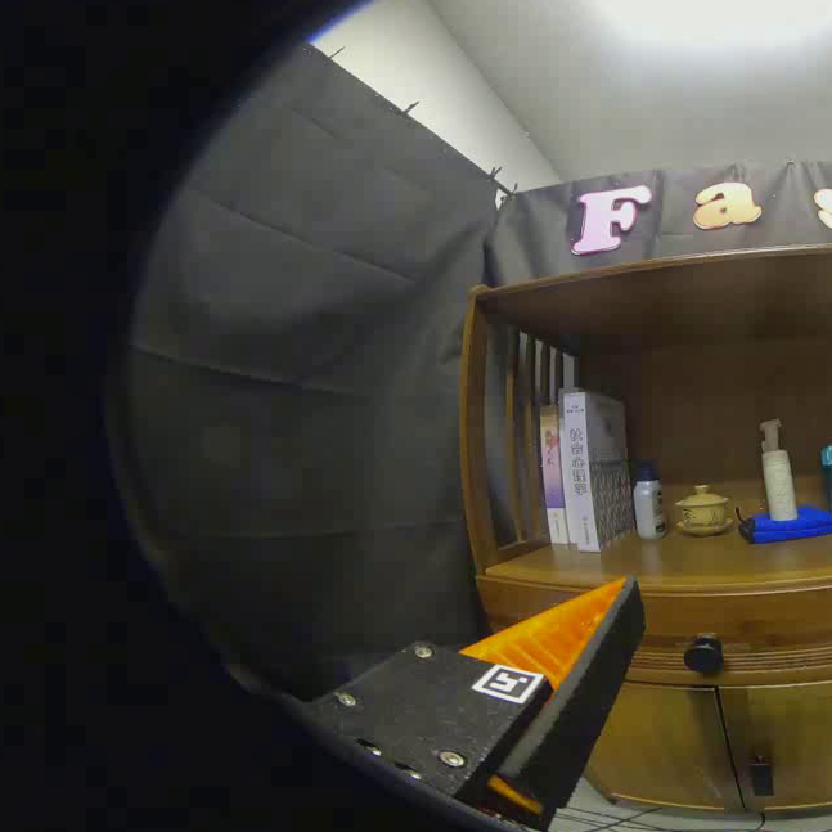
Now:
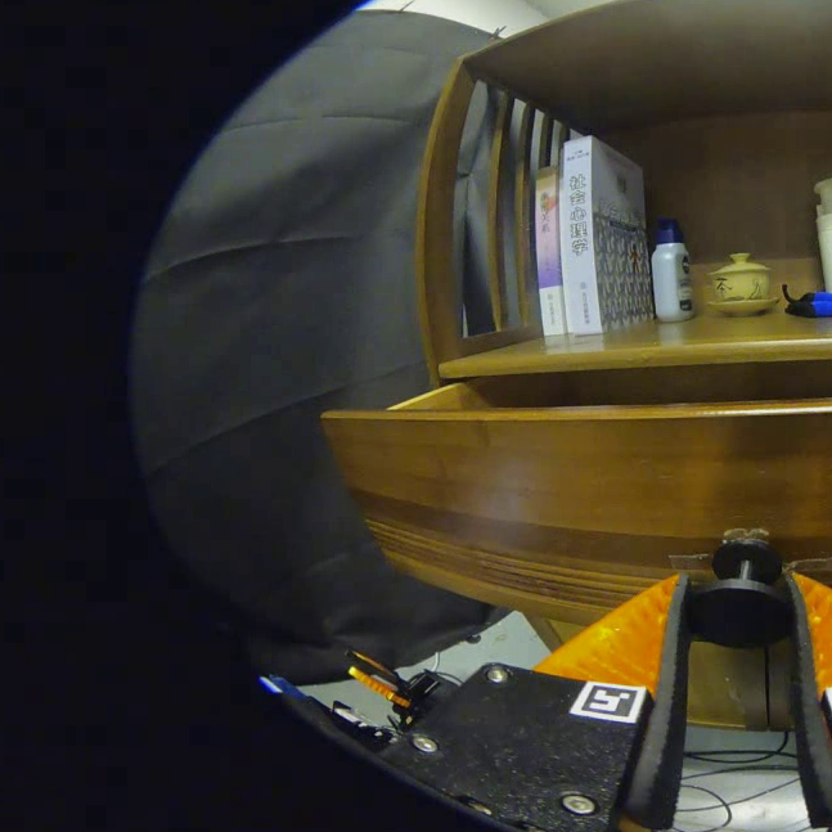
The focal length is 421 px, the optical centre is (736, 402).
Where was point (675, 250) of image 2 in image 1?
[652, 486]
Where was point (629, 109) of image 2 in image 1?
[613, 342]
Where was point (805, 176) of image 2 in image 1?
[755, 404]
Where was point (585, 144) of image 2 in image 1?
[580, 399]
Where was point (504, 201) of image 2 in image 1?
[517, 424]
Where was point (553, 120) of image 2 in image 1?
[550, 347]
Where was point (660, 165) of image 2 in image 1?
[637, 392]
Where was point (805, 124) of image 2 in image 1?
[755, 355]
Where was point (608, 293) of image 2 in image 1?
[602, 521]
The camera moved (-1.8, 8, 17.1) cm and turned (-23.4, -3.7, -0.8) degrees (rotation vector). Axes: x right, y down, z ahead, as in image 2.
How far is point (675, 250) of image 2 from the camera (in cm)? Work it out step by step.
Match in image 1: (652, 486)
Lens distortion: too large to triangulate
Estimated depth ≈ 43.7 cm
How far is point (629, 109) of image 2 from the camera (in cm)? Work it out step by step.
Match in image 1: (613, 342)
Lens distortion: too large to triangulate
Estimated depth ≈ 43.9 cm
